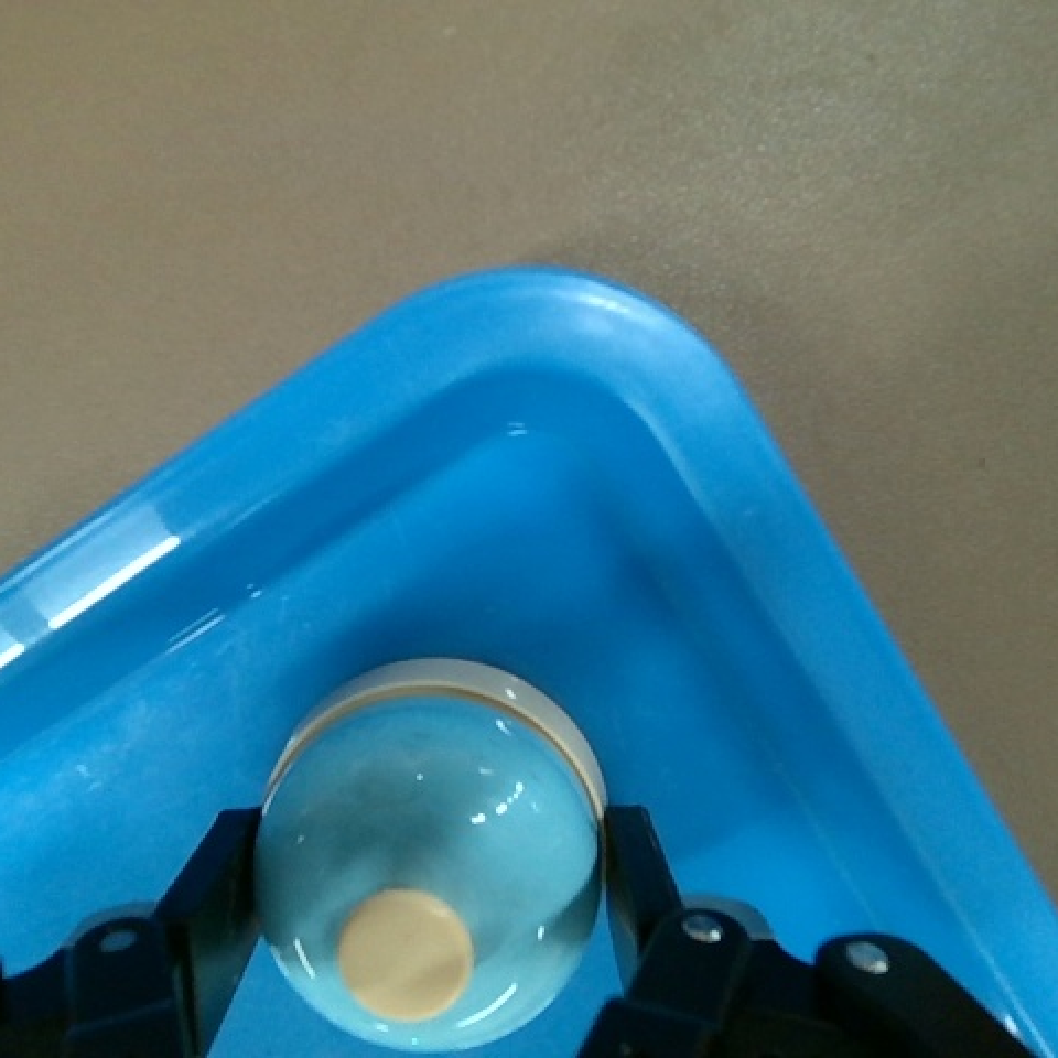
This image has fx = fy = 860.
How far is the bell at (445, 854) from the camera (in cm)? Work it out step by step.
Real size ~ 5.5 cm
Edge pixels: (257, 850), (601, 859)
Size in pixels = sqrt((601 - 257)**2 + (859 - 850)**2) = 344 px
Depth = focal length * real size / size in pixels = 860 * 5.5 / 344 = 13.8 cm
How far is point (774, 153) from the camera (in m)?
0.14
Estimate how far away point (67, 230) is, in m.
0.15
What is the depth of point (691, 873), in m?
0.16
